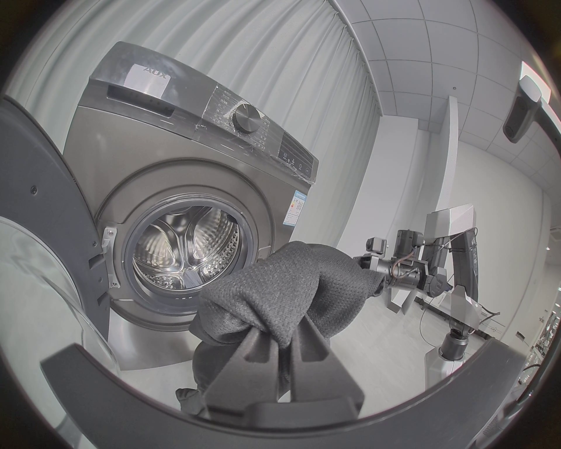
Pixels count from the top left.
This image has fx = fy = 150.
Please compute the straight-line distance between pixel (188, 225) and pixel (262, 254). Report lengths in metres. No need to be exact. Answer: 0.33 m.
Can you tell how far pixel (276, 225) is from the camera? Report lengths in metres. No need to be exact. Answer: 0.45 m.
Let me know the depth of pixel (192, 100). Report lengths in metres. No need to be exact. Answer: 0.19 m.
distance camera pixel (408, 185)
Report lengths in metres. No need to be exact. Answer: 2.01 m.
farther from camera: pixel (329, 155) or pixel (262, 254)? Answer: Pixel (329, 155).
